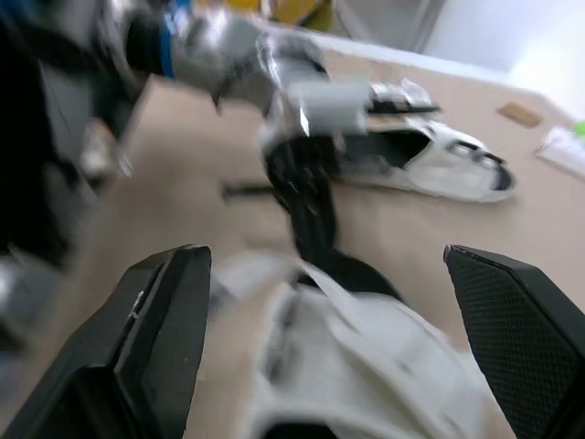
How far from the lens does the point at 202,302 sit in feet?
0.301

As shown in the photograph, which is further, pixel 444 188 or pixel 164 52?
pixel 444 188

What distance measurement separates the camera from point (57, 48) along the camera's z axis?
0.288m

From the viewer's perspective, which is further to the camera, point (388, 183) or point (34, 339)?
point (388, 183)

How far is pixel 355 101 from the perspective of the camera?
19.4 centimetres

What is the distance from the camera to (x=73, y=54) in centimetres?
29.5

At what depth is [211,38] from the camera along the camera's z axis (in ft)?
0.914

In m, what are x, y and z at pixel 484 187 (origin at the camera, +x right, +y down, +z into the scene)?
(0.218, -0.040, 0.409)

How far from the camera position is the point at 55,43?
0.932 ft

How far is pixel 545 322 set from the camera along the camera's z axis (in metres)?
0.065

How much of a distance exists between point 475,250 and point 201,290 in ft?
0.236

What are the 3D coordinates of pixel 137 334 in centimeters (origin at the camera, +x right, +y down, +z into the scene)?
(-2.6, 1.9, 6.0)

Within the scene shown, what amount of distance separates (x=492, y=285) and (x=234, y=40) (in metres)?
0.265

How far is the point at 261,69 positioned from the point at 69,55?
0.547ft

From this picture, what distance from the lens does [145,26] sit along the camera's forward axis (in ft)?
0.942

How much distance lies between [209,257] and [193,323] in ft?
0.073

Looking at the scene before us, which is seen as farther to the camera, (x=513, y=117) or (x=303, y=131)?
(x=513, y=117)

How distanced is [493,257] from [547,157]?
59.5cm

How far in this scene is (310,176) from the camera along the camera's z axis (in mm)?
249

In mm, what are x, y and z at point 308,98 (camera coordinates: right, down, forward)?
(8, -67, 194)

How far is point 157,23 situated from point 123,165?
129 mm

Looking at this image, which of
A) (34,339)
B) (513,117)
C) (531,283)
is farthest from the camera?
(513,117)

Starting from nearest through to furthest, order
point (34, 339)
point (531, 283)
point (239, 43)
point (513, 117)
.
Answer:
point (531, 283), point (34, 339), point (239, 43), point (513, 117)
